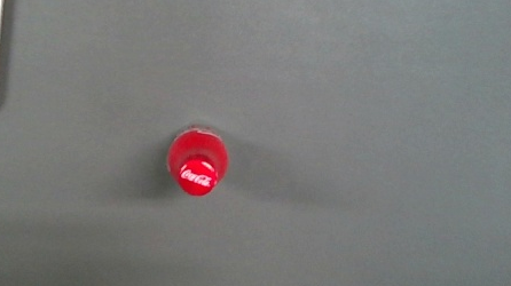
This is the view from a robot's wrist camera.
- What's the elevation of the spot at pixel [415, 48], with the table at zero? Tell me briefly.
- The spot at pixel [415, 48] is 0.0 cm above the table.
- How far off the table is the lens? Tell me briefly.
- The camera is 47.8 cm above the table.
